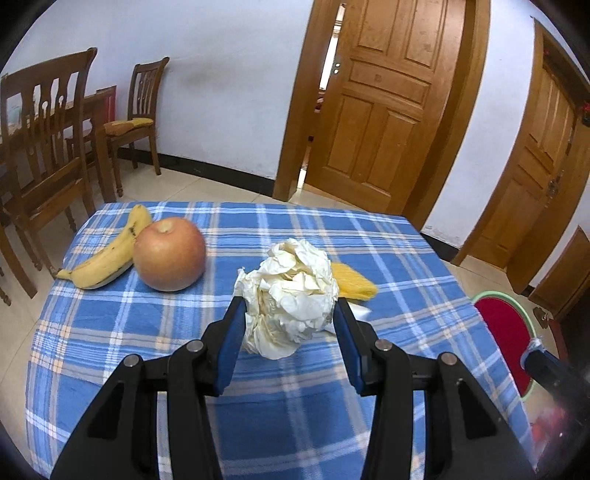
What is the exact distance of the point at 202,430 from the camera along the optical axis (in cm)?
4.1

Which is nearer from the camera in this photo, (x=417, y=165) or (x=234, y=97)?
(x=234, y=97)

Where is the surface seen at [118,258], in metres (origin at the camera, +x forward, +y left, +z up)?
(0.176, 0.172, -0.014)

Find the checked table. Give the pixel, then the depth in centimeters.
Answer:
[406,259], 31.6 centimeters

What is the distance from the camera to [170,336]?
0.161 meters

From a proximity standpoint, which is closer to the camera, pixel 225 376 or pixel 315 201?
pixel 225 376

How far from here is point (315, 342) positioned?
0.189m

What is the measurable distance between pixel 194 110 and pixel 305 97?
30.01 inches

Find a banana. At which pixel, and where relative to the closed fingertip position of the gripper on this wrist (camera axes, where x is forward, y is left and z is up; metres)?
(111,259), offset (0.040, 0.178, 0.021)

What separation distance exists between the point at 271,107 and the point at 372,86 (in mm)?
672

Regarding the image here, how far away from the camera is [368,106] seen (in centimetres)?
122.2

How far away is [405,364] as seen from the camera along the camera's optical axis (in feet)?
0.207

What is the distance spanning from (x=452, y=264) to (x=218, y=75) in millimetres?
1990

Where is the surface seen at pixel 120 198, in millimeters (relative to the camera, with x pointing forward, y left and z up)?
(1194, 1168, 310)

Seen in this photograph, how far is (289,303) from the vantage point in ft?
0.336

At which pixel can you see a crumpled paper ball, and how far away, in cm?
(291, 292), 10.6 cm

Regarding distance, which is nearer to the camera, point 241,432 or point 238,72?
point 241,432

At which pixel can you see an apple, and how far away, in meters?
[170,255], 0.164 meters

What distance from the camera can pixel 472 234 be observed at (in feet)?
3.783

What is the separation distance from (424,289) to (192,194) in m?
1.446

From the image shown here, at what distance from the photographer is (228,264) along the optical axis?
24.1 centimetres

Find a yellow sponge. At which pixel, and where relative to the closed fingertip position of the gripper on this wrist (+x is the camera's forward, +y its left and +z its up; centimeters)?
(354, 284), offset (7.4, -5.8, -0.3)
